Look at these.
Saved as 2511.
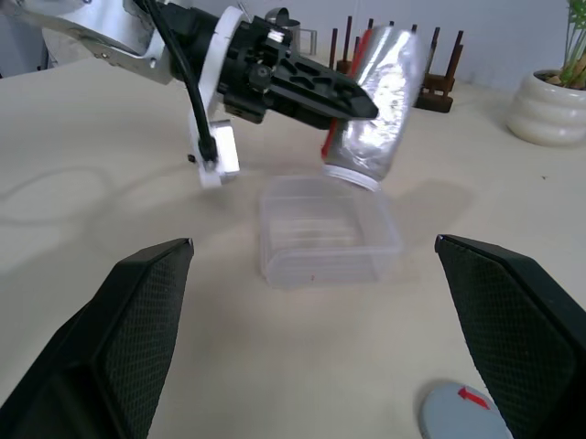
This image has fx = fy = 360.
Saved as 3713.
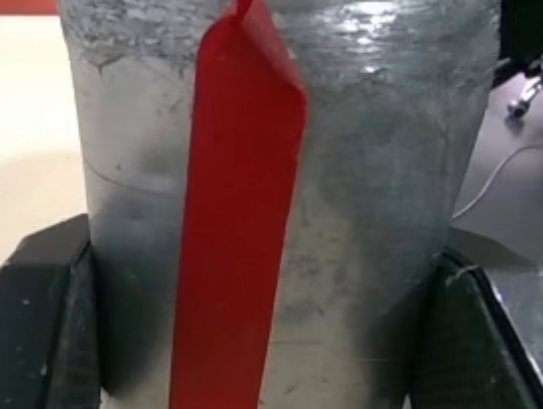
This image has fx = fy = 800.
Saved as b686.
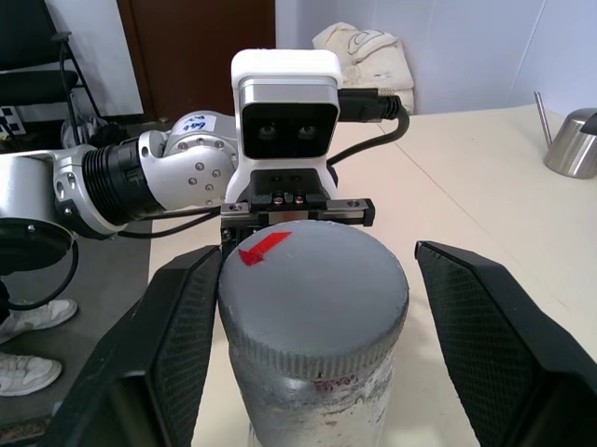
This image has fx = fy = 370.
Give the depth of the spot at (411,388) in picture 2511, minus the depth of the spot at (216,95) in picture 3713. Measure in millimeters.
142 mm
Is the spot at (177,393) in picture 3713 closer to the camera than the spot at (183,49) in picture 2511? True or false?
true
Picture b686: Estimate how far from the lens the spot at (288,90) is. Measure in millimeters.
about 152 mm
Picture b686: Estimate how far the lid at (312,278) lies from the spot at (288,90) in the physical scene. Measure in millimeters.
about 92 mm
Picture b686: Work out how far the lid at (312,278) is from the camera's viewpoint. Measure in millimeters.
about 91 mm
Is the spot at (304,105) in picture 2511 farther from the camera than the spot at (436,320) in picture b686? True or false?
true
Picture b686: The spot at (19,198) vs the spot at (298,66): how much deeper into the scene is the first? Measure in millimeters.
about 85 mm
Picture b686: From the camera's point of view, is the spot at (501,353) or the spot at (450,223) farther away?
the spot at (450,223)
